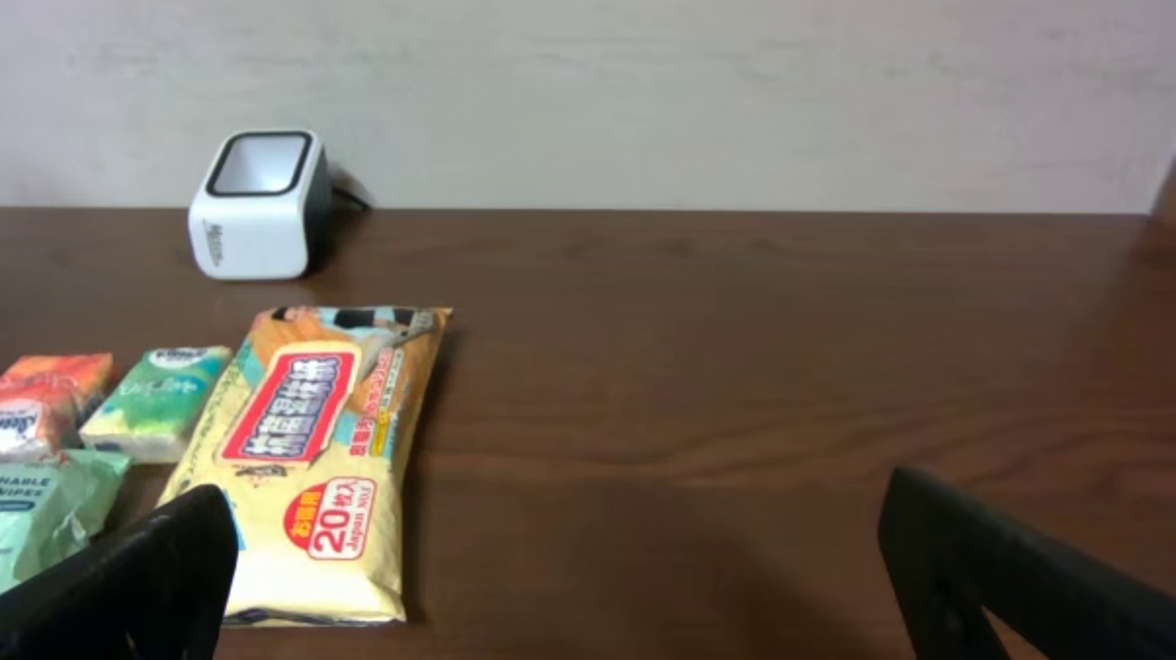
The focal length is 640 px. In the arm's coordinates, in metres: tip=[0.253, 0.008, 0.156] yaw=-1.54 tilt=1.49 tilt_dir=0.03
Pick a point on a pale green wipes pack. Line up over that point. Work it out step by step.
Pale green wipes pack: at (14, 512)
Spot straight below the gripper: below the image
Gap right in the image ≈ -0.220 m
Gap up in the image ≈ 0.115 m
Image right, in the arm's axes = (cos(yaw), sin(yaw)) = (cos(-1.54), sin(-1.54)) = (0.031, -1.000)
Image up, in the arm's axes = (-sin(yaw), cos(yaw)) = (1.000, 0.031)
Move = gap right × image right + gap up × image up = -0.220 × (0.031, -1.000) + 0.115 × (1.000, 0.031) = (0.108, 0.224) m
Target = tip + move = (0.253, 0.008) + (0.108, 0.224) = (0.361, 0.232) m
Length of the move = √(0.108² + 0.224²) = 0.249 m
Lined up before the move (within 0.02 m)? 0.249 ≥ 0.02, so no
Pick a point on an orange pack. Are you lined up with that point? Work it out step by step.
Orange pack: at (18, 424)
Spot straight below the gripper: below the image
Gap right in the image ≈ -0.267 m
Gap up in the image ≈ 0.176 m
Image right, in the arm's axes = (cos(yaw), sin(yaw)) = (cos(-1.54), sin(-1.54)) = (0.031, -1.000)
Image up, in the arm's axes = (-sin(yaw), cos(yaw)) = (1.000, 0.031)
Move = gap right × image right + gap up × image up = -0.267 × (0.031, -1.000) + 0.176 × (1.000, 0.031) = (0.168, 0.272) m
Target = tip + move = (0.253, 0.008) + (0.168, 0.272) = (0.421, 0.280) m
Length of the move = √(0.168² + 0.272²) = 0.320 m
Lined up (within 0.02 m)? 0.320 ≥ 0.02, so no
